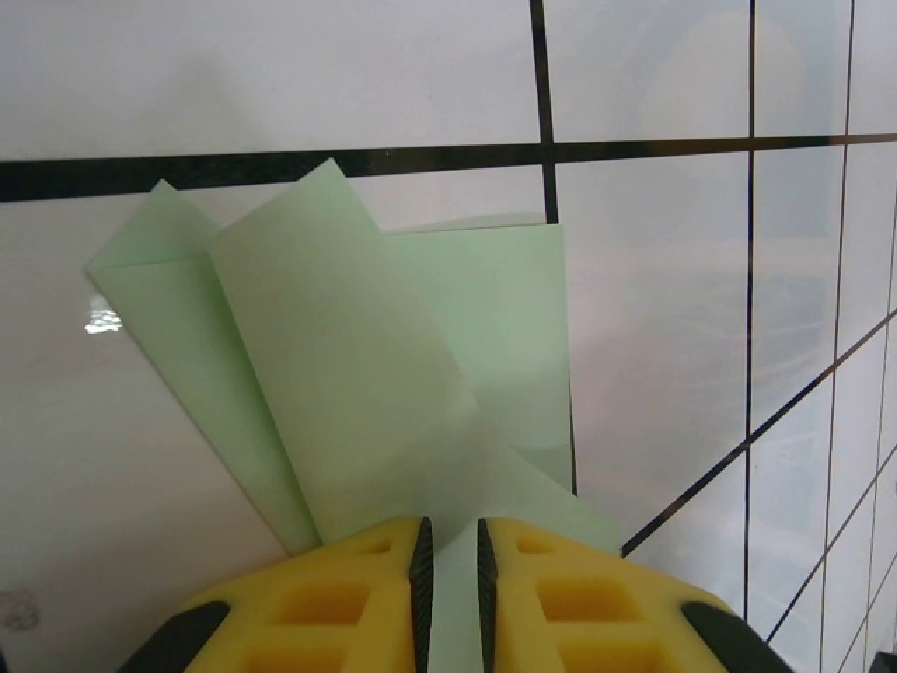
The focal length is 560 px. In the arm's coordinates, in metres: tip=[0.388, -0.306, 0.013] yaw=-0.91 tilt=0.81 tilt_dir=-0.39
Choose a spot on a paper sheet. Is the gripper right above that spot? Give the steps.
Paper sheet: pixel (387, 438)
Where the gripper would land: (435, 532)
Error right in the picture ≈ -0.010 m
Error up in the picture ≈ 0.019 m
Picture right, in the arm's axes = (cos(yaw), sin(yaw)) = (cos(-0.91), sin(-0.91)) = (0.614, -0.790)
Picture up, in the arm's axes = (-sin(yaw), cos(yaw)) = (0.790, 0.614)
Move = error right * picture right + error up * picture up = -0.010 * (0.614, -0.790) + 0.019 * (0.790, 0.614) = (0.009, 0.020) m
New position = tip + move = (0.388, -0.306) + (0.009, 0.020) = (0.397, -0.286) m
Length of the move = sqrt(0.009^2 + 0.020^2) = 0.022 m
Lined up (within 0.02 m)? 0.022 >= 0.02, so no
